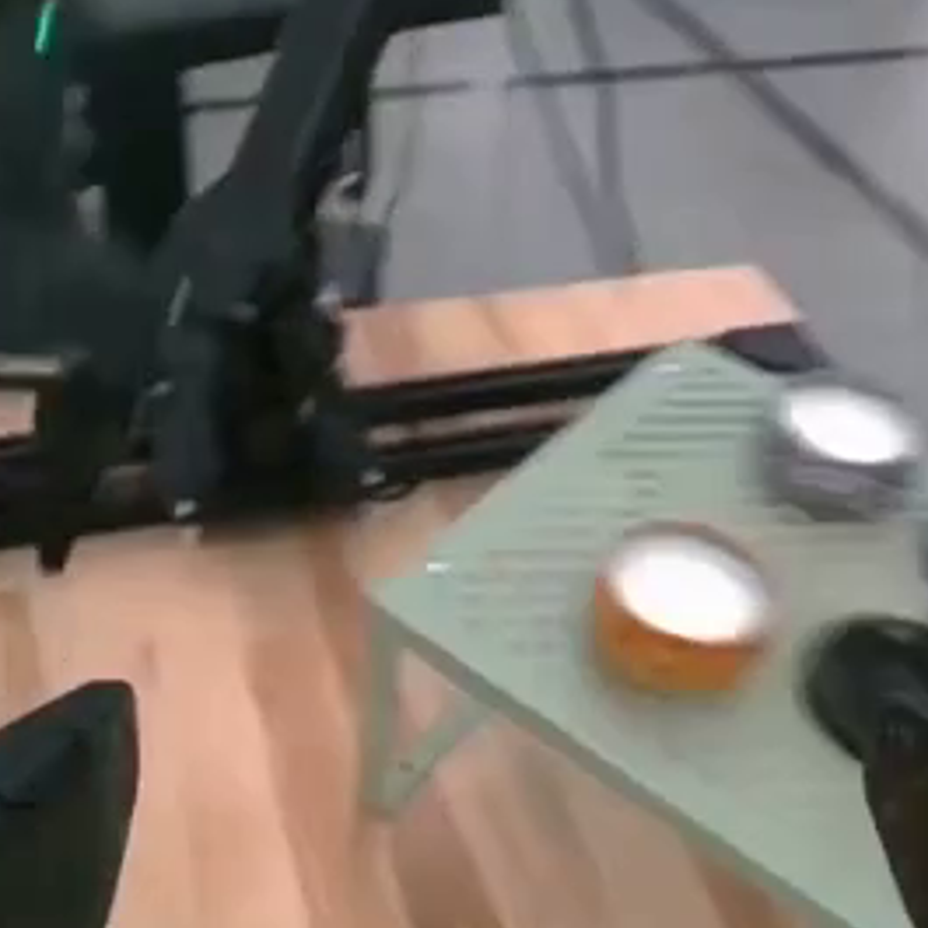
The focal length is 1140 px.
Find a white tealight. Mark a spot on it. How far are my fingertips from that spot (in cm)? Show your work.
Where the fingertips would meet: pixel (513, 734), depth ~ 10.9 cm
White tealight: pixel (684, 586), depth ~ 39.0 cm
Ahead = object depth - fingertip depth = 39.0 - 10.9 = 28.1 cm
Right of the fingertips ~ 8.6 cm
Down from the fingertips ~ -0.3 cm
Distance = sqrt(ahead**2 + right**2 + down**2) = sqrt(28.1**2 + 8.6**2 + (-0.3)**2) = 29.4 cm
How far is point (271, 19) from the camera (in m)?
0.835
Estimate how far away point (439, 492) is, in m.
0.683
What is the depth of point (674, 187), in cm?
267.8
